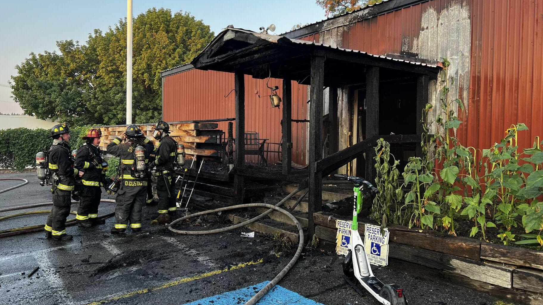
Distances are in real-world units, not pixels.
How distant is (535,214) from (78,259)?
18.6 ft

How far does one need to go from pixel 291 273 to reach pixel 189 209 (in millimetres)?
4442

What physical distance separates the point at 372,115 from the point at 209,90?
8912 mm

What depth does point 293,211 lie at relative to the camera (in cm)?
627

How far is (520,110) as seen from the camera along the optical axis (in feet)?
19.3

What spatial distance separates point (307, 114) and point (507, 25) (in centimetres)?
490

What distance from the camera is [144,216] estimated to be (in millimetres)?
7737

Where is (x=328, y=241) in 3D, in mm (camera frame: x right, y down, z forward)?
(843, 1307, 5088)

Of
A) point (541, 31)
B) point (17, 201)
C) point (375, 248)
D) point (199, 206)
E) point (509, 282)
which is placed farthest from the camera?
point (17, 201)

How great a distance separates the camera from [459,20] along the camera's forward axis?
660cm

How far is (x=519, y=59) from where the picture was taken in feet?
19.3

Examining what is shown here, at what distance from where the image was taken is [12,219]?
24.2 feet

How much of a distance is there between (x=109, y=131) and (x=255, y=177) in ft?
26.1

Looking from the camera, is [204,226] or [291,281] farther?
[204,226]

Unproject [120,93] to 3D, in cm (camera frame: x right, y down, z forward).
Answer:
(-1275, -499, 2913)

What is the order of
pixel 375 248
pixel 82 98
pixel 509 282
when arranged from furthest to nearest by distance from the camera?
1. pixel 82 98
2. pixel 375 248
3. pixel 509 282

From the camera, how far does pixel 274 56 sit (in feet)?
18.8

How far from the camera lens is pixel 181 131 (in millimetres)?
8897

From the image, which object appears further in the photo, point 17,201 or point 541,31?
point 17,201

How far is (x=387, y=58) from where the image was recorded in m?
5.75

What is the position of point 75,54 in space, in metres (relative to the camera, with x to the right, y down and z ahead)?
(-18.44, -9.29, 32.54)

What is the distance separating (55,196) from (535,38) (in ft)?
28.3

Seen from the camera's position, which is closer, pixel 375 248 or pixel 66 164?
pixel 375 248
